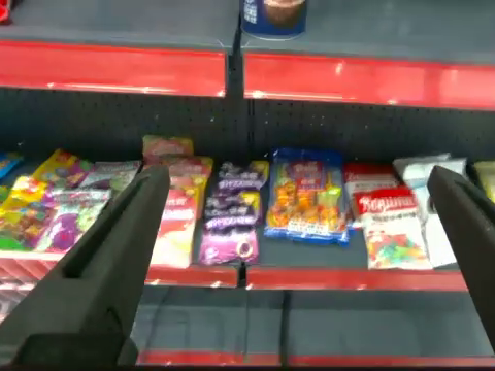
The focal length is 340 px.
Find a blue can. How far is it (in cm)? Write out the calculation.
Pixel: (272, 17)
Edges: (242, 20), (305, 20)
Size in the image = 305 - 242 = 63 px
Actual size ≈ 6.1 cm
Distance = focal length × actual size / size in the image = 340 × 6.1 / 63 = 32.9 cm
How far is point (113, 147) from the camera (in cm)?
77.4
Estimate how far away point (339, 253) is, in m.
0.643
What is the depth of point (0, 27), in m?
0.314
